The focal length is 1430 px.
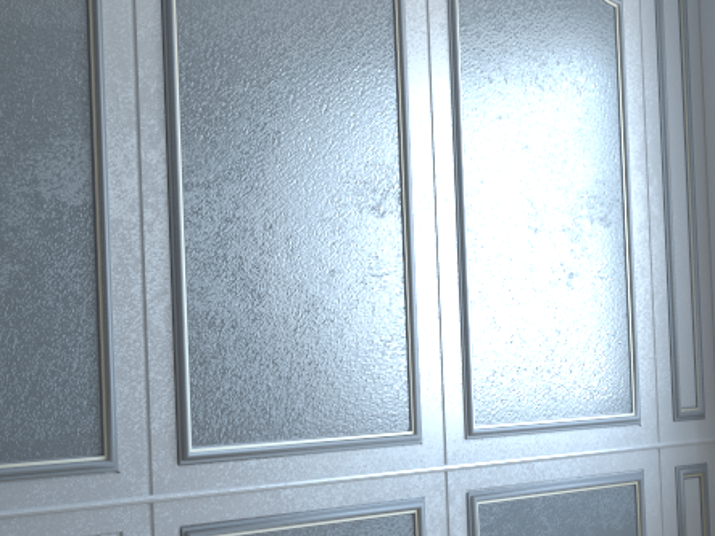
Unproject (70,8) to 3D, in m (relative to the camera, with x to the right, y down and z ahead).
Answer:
(-0.71, -0.64, 3.52)

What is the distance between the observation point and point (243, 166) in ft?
12.6

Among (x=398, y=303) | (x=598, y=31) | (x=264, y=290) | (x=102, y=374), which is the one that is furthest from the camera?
(x=598, y=31)

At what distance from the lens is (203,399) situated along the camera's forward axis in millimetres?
3688

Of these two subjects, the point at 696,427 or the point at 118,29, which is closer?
the point at 118,29

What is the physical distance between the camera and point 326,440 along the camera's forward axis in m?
3.94

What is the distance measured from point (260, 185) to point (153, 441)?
760mm

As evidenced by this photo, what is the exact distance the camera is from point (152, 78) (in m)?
3.66

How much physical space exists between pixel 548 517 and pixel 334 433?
36.1 inches

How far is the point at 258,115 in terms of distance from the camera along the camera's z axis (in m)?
3.87

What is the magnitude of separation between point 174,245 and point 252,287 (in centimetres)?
27

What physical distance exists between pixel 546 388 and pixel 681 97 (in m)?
1.25

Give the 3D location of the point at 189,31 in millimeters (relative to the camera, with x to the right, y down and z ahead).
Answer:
(-441, -618, 3746)

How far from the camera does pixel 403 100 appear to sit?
13.8ft

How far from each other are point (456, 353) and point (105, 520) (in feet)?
4.21

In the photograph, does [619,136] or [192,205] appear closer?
[192,205]

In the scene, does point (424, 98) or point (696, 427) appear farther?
point (696, 427)

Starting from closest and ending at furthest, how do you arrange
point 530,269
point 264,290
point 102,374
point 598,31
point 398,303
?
point 102,374 → point 264,290 → point 398,303 → point 530,269 → point 598,31

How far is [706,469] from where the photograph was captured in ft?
16.5

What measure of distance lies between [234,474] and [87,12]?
124cm

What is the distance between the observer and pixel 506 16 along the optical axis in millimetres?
4538

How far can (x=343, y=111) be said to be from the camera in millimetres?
4070

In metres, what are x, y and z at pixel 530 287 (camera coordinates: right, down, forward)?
(0.54, 0.06, 4.52)
